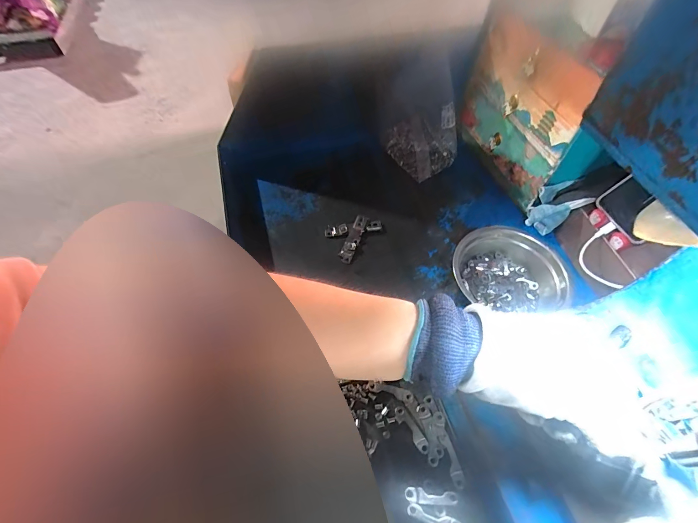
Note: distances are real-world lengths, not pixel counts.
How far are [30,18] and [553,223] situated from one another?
229.9 centimetres

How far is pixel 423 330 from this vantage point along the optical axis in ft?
0.680

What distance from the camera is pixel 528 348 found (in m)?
0.218

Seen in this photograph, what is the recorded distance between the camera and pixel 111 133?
5.102 ft

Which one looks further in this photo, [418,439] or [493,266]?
[493,266]

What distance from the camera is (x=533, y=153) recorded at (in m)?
0.502

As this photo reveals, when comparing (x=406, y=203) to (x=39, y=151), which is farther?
(x=39, y=151)

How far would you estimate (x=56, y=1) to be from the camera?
163.9cm

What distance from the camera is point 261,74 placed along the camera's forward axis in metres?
0.439

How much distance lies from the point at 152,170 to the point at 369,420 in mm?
1482

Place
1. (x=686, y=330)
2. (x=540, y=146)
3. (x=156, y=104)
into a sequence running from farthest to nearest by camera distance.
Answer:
1. (x=156, y=104)
2. (x=540, y=146)
3. (x=686, y=330)

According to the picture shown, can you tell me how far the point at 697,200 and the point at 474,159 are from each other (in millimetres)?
550

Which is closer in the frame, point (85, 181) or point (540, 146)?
point (540, 146)

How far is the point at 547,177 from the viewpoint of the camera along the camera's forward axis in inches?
19.22

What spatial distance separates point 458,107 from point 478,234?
0.298 m

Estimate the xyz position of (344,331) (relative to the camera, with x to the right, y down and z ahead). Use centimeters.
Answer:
(-0.3, 4.5, 22.0)

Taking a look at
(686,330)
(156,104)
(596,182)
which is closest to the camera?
(686,330)

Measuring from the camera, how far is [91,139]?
1.548m

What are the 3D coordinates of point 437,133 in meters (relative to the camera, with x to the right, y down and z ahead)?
(0.155, -0.225, 0.599)

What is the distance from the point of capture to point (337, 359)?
228 millimetres

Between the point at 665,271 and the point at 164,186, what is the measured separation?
5.229 ft

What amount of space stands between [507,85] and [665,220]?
0.926ft

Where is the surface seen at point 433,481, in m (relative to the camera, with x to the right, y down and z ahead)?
(0.075, 0.195, 0.303)
